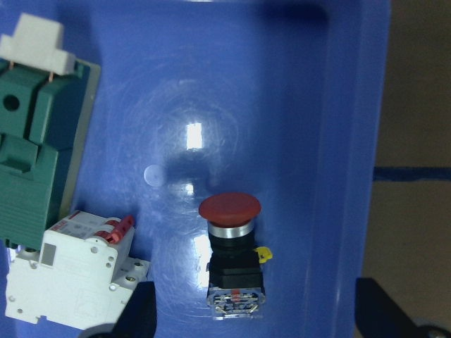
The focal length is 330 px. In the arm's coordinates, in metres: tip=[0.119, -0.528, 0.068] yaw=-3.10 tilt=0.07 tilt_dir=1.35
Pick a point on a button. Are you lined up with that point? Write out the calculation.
Button: pixel (231, 253)
Spot straight below the gripper: (249, 250)
Offset right in the image: about -0.011 m
Offset up in the image: about -0.002 m
Image right, in the arm's axes = (cos(yaw), sin(yaw)) = (cos(-3.10), sin(-3.10)) = (-0.999, -0.042)
Image up, in the arm's axes = (-sin(yaw), cos(yaw)) = (0.042, -0.999)
Move = offset right * image right + offset up * image up = -0.011 * (-0.999, -0.042) + (-0.002) * (0.042, -0.999) = (0.011, 0.002) m
Goal = tip + move = (0.119, -0.528) + (0.011, 0.002) = (0.130, -0.526) m
Length of the move = sqrt(0.011^2 + 0.002^2) = 0.011 m
Lined up (within 0.02 m)? 0.011 < 0.02, so yes
